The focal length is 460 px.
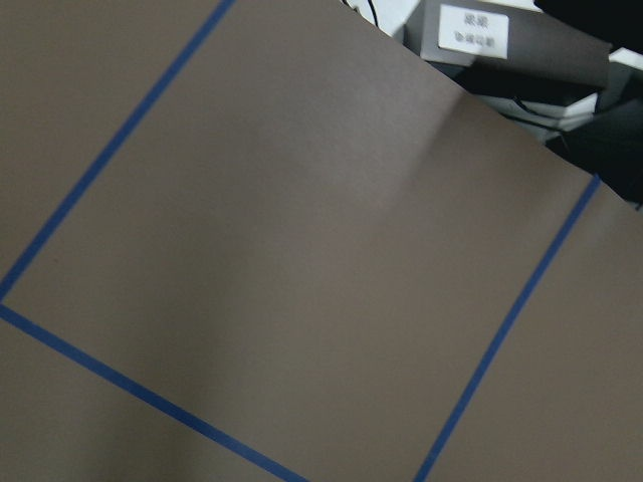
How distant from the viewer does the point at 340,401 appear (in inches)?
16.52

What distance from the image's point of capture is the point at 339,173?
1.424 ft

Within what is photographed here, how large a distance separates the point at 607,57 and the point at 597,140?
0.093m

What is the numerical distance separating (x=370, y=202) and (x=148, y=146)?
0.206m

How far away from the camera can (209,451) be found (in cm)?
39.9

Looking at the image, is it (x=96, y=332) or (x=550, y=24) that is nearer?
(x=96, y=332)

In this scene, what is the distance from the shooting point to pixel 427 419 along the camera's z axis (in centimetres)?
43.1

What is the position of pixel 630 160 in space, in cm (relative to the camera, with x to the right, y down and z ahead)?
(37.2, -9.6, 55.6)

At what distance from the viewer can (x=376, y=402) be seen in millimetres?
425

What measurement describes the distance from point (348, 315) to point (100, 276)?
0.716ft

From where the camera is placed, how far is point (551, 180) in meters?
0.468

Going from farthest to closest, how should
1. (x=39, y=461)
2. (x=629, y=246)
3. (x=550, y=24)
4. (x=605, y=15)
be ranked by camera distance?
(x=550, y=24), (x=629, y=246), (x=605, y=15), (x=39, y=461)

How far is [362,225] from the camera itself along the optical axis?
0.434m

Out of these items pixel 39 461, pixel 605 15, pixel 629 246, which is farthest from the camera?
pixel 629 246

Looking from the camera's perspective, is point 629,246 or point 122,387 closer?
point 122,387

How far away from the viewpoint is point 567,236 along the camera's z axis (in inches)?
18.38

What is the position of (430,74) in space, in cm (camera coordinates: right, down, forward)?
(10.7, -16.2, 45.5)

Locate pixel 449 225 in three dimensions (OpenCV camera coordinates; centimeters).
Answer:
(12.3, -1.3, 44.8)

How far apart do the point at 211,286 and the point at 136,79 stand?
0.195 metres

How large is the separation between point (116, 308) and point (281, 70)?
260mm

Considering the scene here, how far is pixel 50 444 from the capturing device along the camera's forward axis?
38.0cm

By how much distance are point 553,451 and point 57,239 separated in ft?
1.630
